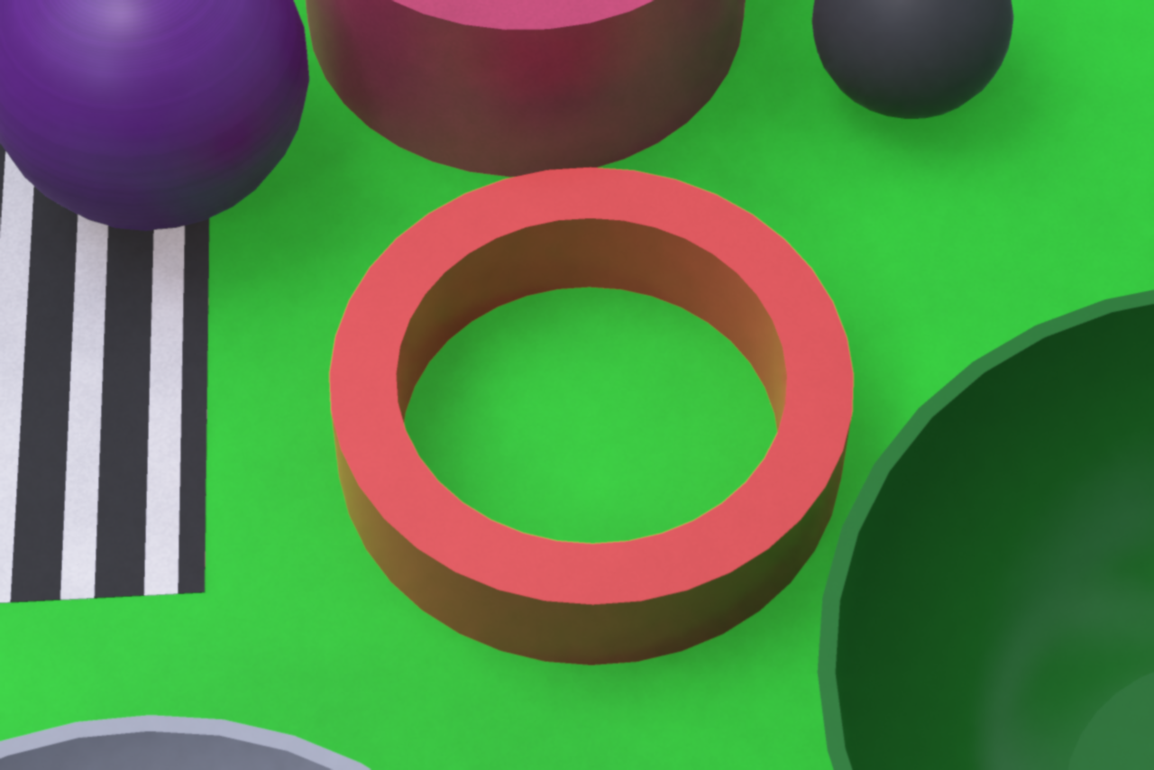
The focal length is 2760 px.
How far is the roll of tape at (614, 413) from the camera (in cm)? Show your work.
Actual span ≈ 10.0 cm
Opposite edges: (333, 433), (852, 398)
Apparent span = √((852 − 333)² + (433 − 398)²) = 520 px
Depth = focal length × actual span / apparent span = 2760 × 10.0 / 520 = 53.1 cm
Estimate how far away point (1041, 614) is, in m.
0.522
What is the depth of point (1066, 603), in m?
0.524
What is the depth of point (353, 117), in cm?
60.2
